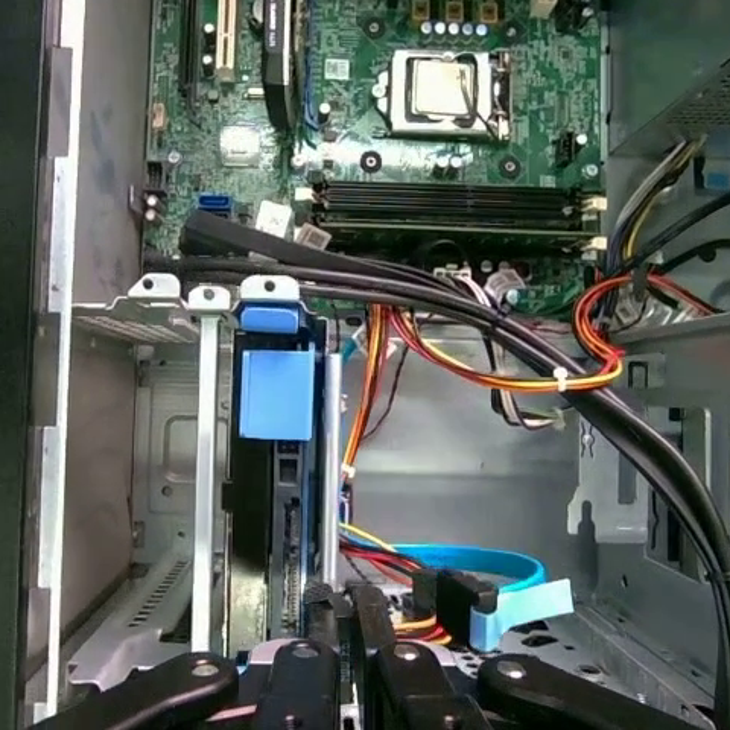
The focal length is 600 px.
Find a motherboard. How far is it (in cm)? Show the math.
Position in the image: (425, 133)
Edges: (146, 150), (599, 150)
Size in the image = 599 - 146 = 453 px
Physical size ≈ 24.5 cm
Depth = focal length × physical size / size in the image = 600 × 24.5 / 453 = 32.5 cm
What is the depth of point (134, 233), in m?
0.313
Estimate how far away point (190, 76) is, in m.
0.313
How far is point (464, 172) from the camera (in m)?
0.322
